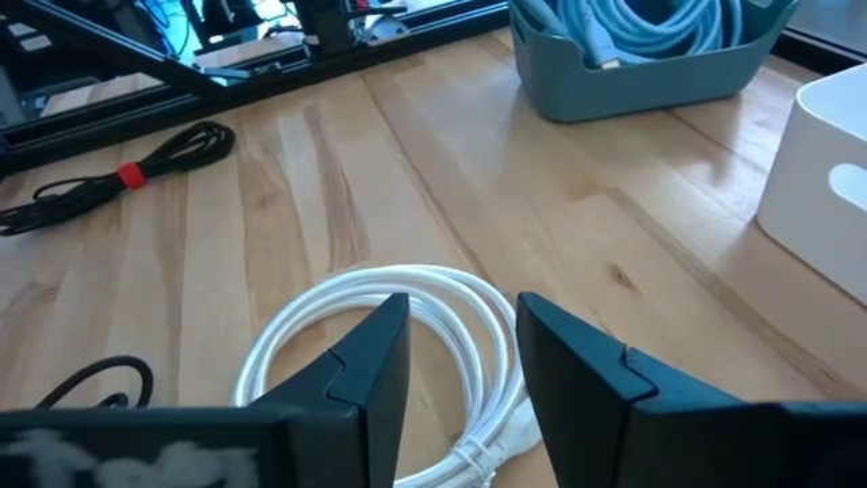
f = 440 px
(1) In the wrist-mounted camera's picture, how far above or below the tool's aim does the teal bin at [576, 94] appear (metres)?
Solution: 0.043 metres up
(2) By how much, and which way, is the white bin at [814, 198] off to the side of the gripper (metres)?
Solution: 0.189 metres to the right
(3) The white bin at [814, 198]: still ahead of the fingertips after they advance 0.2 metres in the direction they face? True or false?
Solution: False
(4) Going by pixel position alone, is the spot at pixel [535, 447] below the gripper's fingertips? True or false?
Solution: True
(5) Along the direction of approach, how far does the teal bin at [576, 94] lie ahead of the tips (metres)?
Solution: About 0.265 metres
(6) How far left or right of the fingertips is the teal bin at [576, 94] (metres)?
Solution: 0.103 metres to the right
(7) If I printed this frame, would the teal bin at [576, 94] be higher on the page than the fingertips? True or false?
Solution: True
